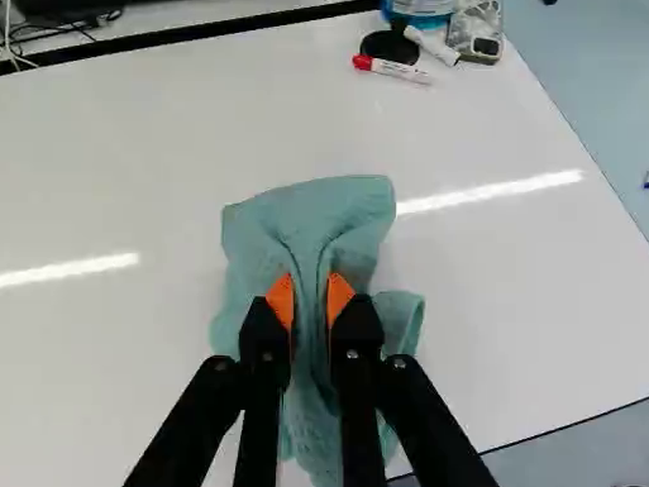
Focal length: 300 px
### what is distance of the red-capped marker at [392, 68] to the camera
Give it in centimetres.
41.7

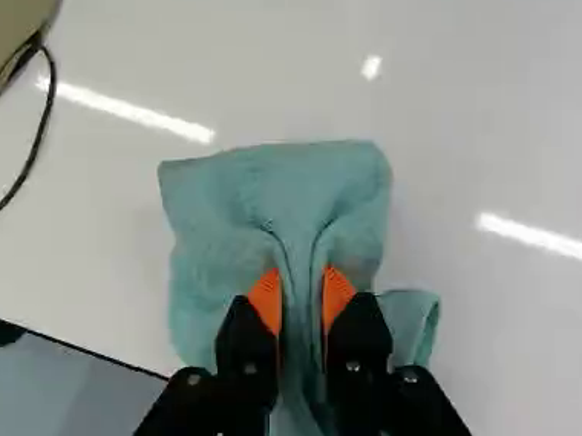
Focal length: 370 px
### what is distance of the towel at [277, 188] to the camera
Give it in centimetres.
15.6

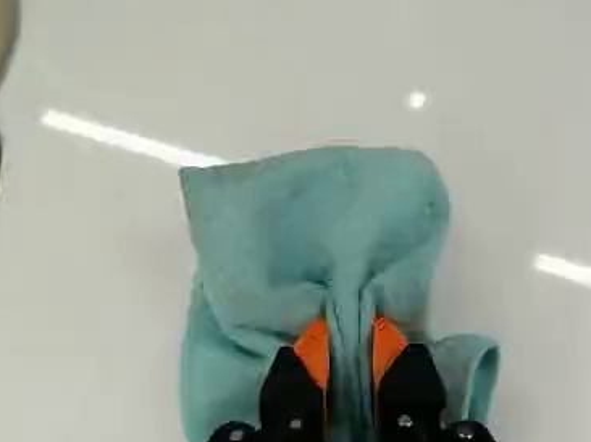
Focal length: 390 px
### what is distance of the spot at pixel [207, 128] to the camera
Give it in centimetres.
27.6

